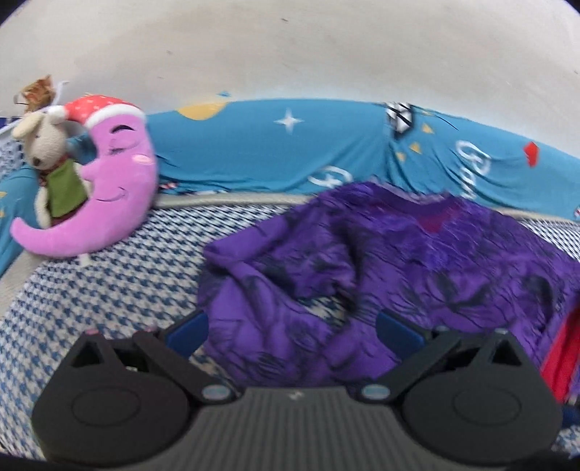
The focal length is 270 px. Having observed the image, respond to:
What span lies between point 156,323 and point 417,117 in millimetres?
527

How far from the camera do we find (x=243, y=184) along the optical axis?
488mm

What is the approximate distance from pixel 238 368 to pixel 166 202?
366mm

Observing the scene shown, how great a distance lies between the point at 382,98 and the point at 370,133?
123 mm

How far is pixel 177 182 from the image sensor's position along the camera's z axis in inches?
19.74

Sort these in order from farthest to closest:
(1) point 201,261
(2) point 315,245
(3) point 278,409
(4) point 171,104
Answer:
(4) point 171,104, (1) point 201,261, (2) point 315,245, (3) point 278,409

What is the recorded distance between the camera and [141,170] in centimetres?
38.8

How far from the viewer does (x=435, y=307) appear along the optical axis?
0.870ft

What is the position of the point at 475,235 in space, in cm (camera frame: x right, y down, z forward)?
(28.7, -2.2, 36.2)

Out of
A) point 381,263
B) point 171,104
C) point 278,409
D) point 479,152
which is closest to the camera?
point 278,409

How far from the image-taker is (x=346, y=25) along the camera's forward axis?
389 mm

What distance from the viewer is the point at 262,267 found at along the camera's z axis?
294mm

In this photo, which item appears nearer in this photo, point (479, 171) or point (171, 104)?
point (479, 171)

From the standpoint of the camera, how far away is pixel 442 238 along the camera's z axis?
1.157ft

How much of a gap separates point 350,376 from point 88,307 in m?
0.33

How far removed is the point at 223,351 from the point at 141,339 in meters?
0.17

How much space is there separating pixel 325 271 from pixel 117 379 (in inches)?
9.45

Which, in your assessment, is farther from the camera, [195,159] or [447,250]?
[195,159]

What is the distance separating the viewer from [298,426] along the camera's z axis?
0.05 m

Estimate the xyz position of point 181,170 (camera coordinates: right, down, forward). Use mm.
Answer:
(-230, -159, 492)

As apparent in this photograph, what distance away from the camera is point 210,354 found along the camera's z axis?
0.23m

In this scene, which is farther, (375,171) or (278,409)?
(375,171)

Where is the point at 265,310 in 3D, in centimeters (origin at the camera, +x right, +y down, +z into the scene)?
(-2.7, 5.6, 24.1)
